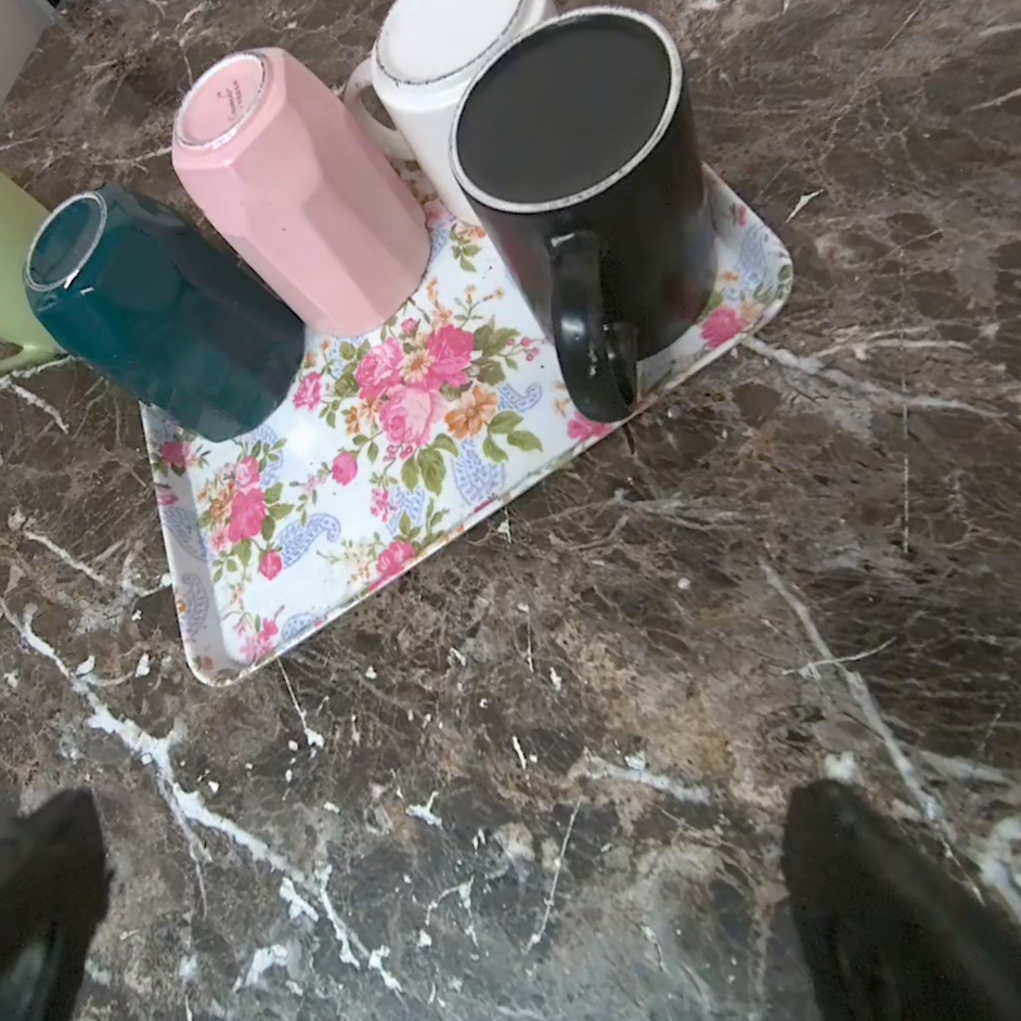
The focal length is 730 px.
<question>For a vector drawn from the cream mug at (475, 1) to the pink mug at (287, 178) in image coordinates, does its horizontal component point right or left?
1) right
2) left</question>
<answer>2)</answer>
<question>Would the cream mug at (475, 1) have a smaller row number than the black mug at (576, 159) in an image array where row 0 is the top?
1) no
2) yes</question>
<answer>2)</answer>
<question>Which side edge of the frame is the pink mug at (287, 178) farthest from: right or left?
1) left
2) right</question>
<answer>2)</answer>
